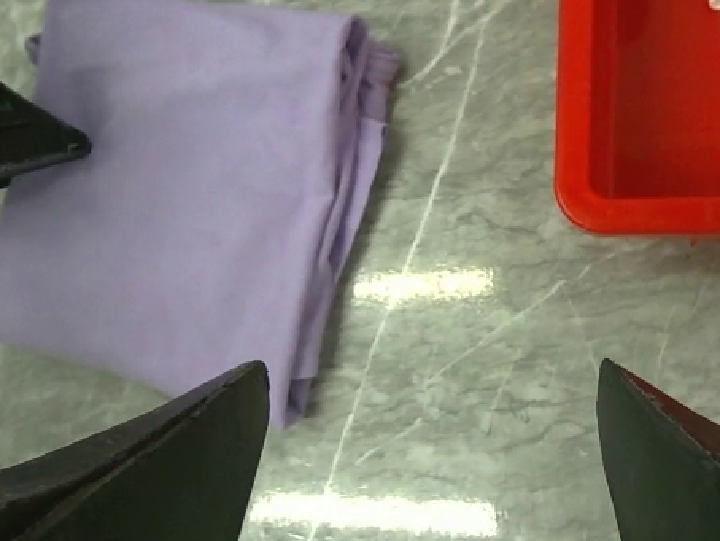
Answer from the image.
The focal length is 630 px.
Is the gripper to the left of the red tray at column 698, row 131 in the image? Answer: Yes.
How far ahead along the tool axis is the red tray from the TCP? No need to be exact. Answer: 18 cm ahead.
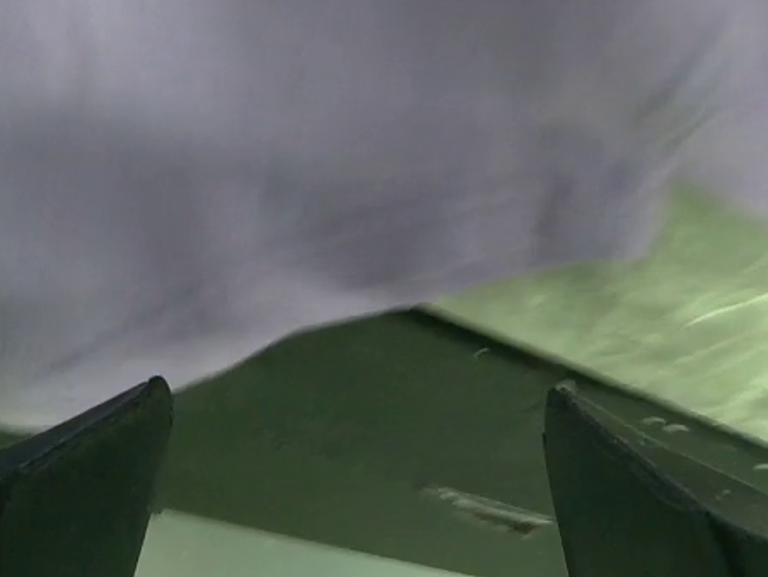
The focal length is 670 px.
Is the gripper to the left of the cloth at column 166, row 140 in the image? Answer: No.
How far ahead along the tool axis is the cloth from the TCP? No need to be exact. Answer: 4 cm ahead.
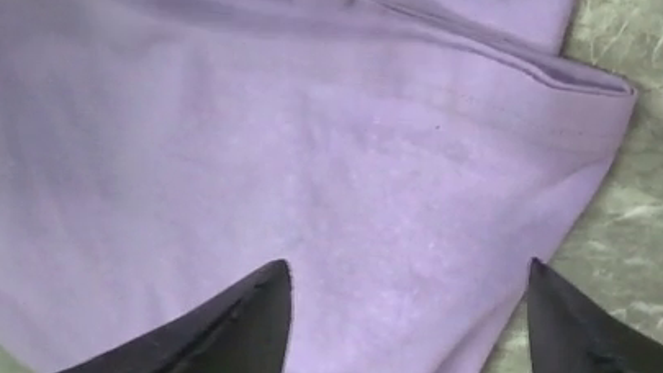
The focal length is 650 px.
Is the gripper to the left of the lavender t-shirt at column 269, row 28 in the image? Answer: No.
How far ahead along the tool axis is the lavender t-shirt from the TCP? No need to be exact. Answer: 10 cm ahead.
